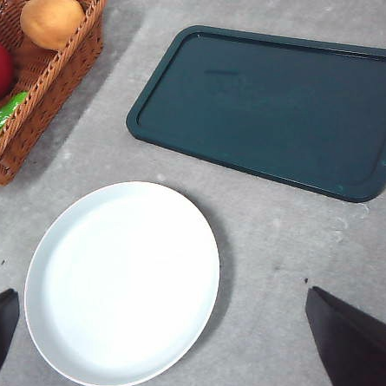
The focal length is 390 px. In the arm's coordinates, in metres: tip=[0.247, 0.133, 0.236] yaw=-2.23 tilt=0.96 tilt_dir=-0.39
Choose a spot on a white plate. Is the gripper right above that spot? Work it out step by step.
White plate: pixel (122, 282)
Going straight down, the gripper lands at: (259, 385)
Gap right in the picture ≈ -0.110 m
Gap up in the picture ≈ 0.087 m
Picture right, in the arm's axes = (cos(yaw), sin(yaw)) = (cos(-2.23), sin(-2.23)) = (-0.612, -0.790)
Picture up, in the arm's axes = (-sin(yaw), cos(yaw)) = (0.790, -0.612)
Move = gap right * picture right + gap up * picture up = -0.110 * (-0.612, -0.790) + 0.087 * (0.790, -0.612) = (0.136, 0.034) m
Goal = tip + move = (0.247, 0.133) + (0.136, 0.034) = (0.383, 0.167) m
Length of the move = sqrt(0.136^2 + 0.034^2) = 0.140 m
Lined up (within 0.02 m)? 0.140 >= 0.02, so no
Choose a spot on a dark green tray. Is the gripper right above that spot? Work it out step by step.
Dark green tray: pixel (282, 108)
Going straight down, the gripper lands at: (259, 385)
Gap right in the picture ≈ 0.054 m
Gap up in the picture ≈ 0.248 m
Picture right, in the arm's axes = (cos(yaw), sin(yaw)) = (cos(-2.23), sin(-2.23)) = (-0.612, -0.790)
Picture up, in the arm's axes = (-sin(yaw), cos(yaw)) = (0.790, -0.612)
Move = gap right * picture right + gap up * picture up = 0.054 * (-0.612, -0.790) + 0.248 * (0.790, -0.612) = (0.163, -0.194) m
Goal = tip + move = (0.247, 0.133) + (0.163, -0.194) = (0.410, -0.061) m
Length of the move = sqrt(0.163^2 + (-0.194)^2) = 0.253 m
Lined up (within 0.02 m)? 0.253 >= 0.02, so no
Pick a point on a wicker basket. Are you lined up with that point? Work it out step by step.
Wicker basket: pixel (56, 81)
Going straight down, the gripper lands at: (259, 385)
Gap right in the picture ≈ -0.185 m
Gap up in the picture ≈ 0.319 m
Picture right, in the arm's axes = (cos(yaw), sin(yaw)) = (cos(-2.23), sin(-2.23)) = (-0.612, -0.790)
Picture up, in the arm's axes = (-sin(yaw), cos(yaw)) = (0.790, -0.612)
Move = gap right * picture right + gap up * picture up = -0.185 * (-0.612, -0.790) + 0.319 * (0.790, -0.612) = (0.365, -0.049) m
Goal = tip + move = (0.247, 0.133) + (0.365, -0.049) = (0.612, 0.084) m
Length of the move = sqrt(0.365^2 + (-0.049)^2) = 0.368 m
Lined up (within 0.02 m)? 0.368 >= 0.02, so no
